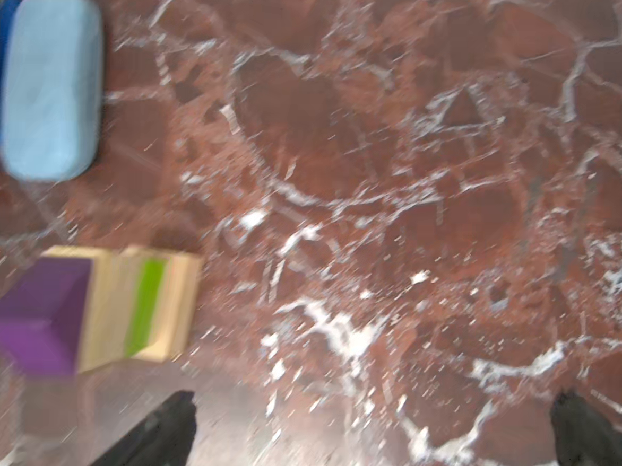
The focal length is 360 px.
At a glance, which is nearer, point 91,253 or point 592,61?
point 91,253

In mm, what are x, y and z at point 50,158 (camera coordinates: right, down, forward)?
(-204, -58, 323)

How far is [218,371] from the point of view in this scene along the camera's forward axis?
0.328 metres

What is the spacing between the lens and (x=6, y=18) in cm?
36.3

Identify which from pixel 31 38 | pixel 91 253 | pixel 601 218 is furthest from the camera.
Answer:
pixel 31 38

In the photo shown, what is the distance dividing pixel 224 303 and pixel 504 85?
1.075 feet

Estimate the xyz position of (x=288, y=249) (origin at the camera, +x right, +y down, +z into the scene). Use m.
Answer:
(-0.017, 0.013, 0.331)

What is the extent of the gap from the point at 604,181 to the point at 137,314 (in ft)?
1.350

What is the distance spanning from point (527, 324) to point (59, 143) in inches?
16.60

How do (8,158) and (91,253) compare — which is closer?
(91,253)

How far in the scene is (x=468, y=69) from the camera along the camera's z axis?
328mm

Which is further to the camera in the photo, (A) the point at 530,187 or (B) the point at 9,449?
(B) the point at 9,449

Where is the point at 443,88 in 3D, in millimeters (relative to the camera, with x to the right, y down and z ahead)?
(131, -134, 328)

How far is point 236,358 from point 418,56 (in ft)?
1.019

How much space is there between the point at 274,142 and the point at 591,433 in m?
0.309

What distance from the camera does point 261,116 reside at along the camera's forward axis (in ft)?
1.127

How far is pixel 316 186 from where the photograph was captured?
33.3 cm

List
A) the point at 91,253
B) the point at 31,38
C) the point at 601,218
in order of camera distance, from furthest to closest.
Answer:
the point at 31,38, the point at 601,218, the point at 91,253

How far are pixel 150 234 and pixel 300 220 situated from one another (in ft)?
0.427

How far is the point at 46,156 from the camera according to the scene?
322mm

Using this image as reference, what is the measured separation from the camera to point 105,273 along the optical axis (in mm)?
225

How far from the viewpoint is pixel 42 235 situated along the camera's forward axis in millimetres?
353

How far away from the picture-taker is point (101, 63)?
36.2cm
